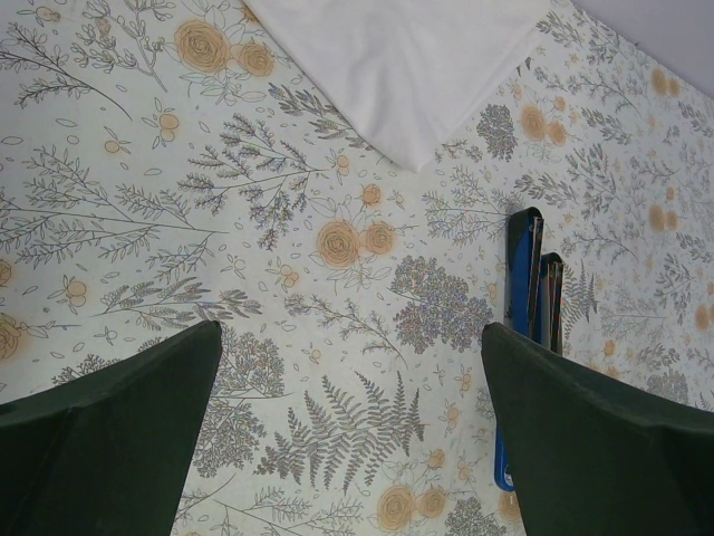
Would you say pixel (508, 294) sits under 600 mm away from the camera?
Yes.
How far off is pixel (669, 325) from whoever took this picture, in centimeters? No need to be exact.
Looks like 61 cm.
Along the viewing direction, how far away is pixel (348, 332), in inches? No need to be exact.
About 14 in from the camera.
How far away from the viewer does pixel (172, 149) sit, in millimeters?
Around 309 mm.
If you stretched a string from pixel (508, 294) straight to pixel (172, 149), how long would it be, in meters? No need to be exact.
Around 0.35 m, point to point.
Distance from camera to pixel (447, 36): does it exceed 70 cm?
No.
